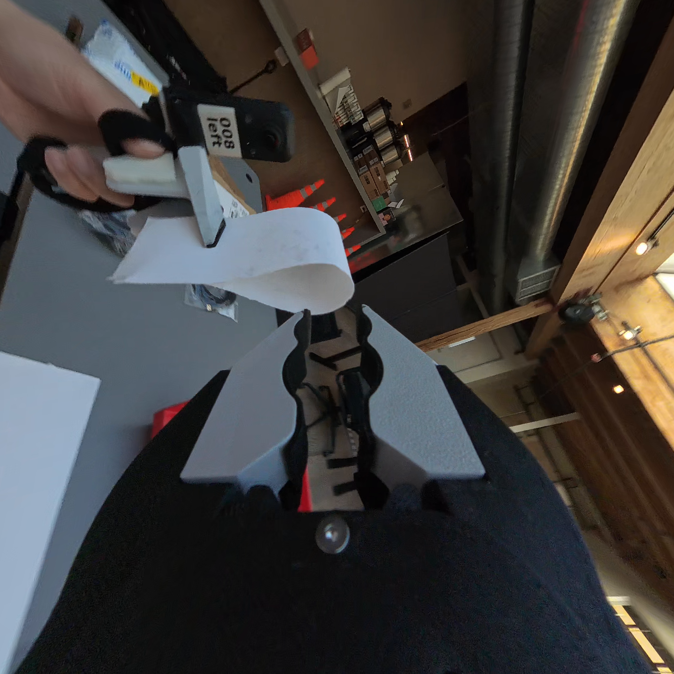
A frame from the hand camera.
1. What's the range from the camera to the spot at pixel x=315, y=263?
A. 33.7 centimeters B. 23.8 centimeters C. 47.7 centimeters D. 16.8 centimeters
D. 16.8 centimeters
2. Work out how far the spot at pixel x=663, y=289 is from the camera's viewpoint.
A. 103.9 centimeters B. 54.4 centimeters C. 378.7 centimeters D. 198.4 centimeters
C. 378.7 centimeters
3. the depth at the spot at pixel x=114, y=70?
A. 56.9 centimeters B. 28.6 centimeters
A. 56.9 centimeters
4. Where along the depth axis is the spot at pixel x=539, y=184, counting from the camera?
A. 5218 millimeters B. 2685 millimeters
B. 2685 millimeters
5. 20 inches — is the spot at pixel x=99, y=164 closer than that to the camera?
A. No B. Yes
B. Yes
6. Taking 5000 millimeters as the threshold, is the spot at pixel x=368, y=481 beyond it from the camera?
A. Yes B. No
B. No
